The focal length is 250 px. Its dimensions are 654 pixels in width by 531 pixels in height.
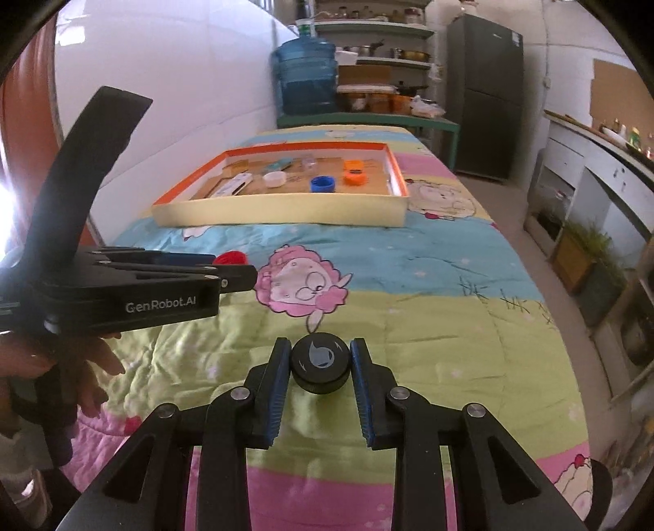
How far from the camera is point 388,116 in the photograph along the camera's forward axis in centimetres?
88.5

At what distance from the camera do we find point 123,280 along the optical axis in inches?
2.84

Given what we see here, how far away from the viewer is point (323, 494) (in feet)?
0.28

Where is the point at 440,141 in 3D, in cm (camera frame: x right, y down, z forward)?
(110.4, -129.0, 191.5)

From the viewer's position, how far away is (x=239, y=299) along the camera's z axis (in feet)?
0.59

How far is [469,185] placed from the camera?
5.391 feet

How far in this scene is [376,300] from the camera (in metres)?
0.17

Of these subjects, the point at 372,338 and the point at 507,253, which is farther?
the point at 507,253

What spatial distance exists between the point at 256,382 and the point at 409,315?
0.11m

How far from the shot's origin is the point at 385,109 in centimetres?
92.6

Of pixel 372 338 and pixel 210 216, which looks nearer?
pixel 372 338

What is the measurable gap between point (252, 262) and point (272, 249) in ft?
0.07

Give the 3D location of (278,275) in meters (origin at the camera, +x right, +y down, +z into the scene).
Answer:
(-0.034, -0.003, 0.194)

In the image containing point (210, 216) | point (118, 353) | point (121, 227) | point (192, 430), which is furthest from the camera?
point (121, 227)

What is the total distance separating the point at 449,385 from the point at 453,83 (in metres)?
2.29

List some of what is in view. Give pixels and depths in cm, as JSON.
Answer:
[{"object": "black round cap", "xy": [320, 358], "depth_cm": 11.4}, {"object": "quilt", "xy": [429, 311], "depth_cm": 16.1}]

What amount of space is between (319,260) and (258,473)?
6.23 inches

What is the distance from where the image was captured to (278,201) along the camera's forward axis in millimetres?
233
